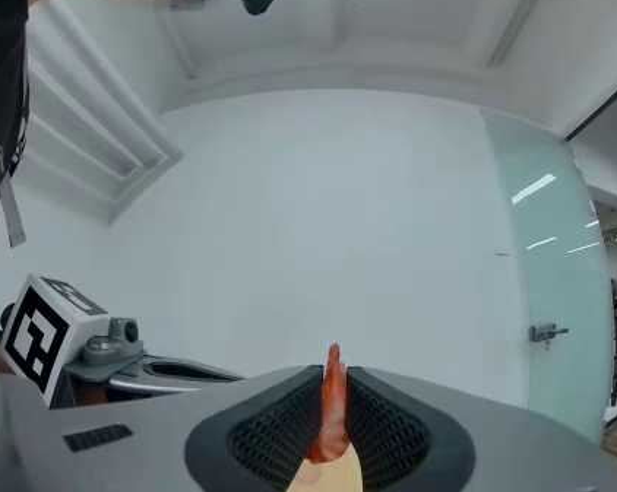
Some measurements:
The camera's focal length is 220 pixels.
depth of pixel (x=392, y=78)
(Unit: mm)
1529 millimetres.

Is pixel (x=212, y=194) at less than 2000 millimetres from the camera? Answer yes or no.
Yes.

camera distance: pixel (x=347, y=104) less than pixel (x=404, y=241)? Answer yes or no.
No.

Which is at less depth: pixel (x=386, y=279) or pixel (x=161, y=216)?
Pixel (x=386, y=279).

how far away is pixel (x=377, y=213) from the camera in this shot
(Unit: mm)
1001 millimetres.

